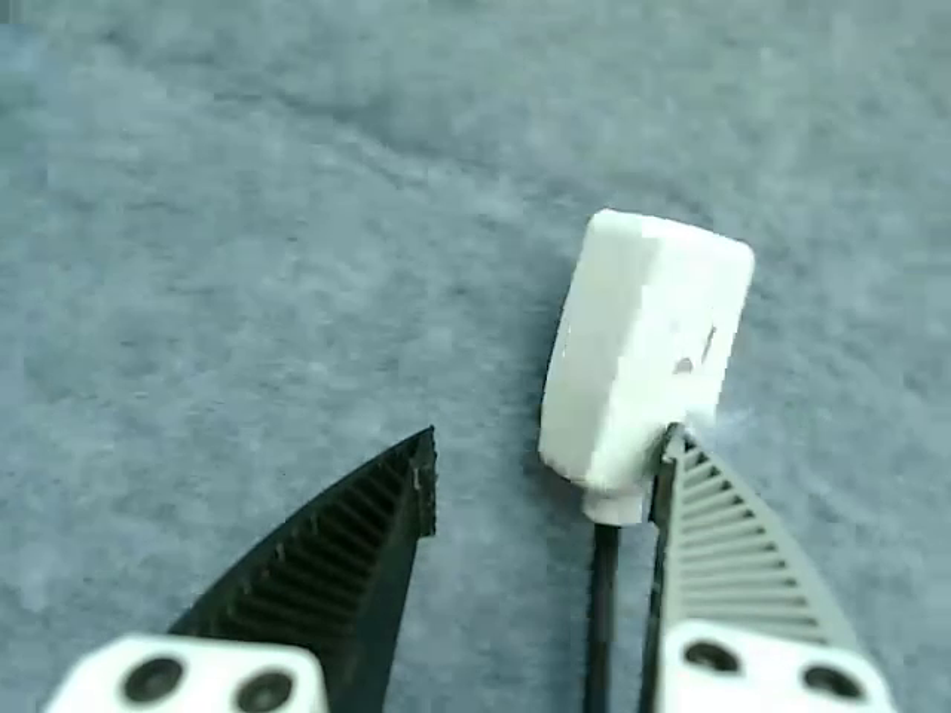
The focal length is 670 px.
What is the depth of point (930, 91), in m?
0.140
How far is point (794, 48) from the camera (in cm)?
13.9
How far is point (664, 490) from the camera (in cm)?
10.9
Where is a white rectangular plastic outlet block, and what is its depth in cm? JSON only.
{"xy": [659, 290], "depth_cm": 11.6}
